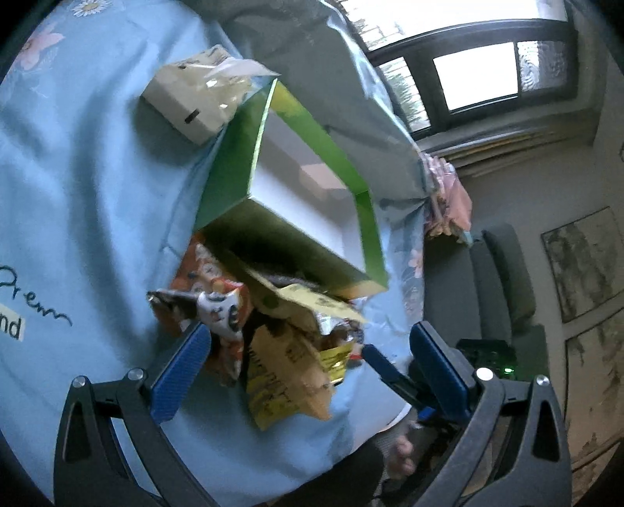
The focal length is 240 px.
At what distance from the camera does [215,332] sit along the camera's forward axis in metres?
0.132

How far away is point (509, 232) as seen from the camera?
1.008m

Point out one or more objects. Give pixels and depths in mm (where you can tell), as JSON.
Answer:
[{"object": "yellow packet", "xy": [281, 374], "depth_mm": 155}, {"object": "dark sofa", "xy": [495, 293], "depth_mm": 910}, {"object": "cream tissue box", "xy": [194, 105], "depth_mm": 169}, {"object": "window", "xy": [475, 74]}, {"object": "blue flowered sheet", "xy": [78, 194]}, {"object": "green box", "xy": [233, 155], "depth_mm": 194}]

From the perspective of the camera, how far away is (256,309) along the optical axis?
177 mm

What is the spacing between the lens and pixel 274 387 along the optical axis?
157 mm

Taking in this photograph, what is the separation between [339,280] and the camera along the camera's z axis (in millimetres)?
307

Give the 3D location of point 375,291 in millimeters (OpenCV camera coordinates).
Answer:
(96, 56, 360)

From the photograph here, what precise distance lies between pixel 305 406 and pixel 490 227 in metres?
1.381

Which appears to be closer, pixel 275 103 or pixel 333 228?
pixel 275 103

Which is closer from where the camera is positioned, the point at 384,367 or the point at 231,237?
the point at 231,237

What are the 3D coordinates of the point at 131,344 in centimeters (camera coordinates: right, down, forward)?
(-12.0, 5.9, 11.5)

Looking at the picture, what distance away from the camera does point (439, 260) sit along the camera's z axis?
98.1 cm

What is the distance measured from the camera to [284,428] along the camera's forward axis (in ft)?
0.634

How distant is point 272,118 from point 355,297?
1.004ft

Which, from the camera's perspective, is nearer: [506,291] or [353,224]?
[353,224]

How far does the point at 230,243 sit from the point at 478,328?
43.38 inches

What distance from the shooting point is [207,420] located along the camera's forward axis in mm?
138

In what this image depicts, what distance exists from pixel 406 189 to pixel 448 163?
0.401 metres
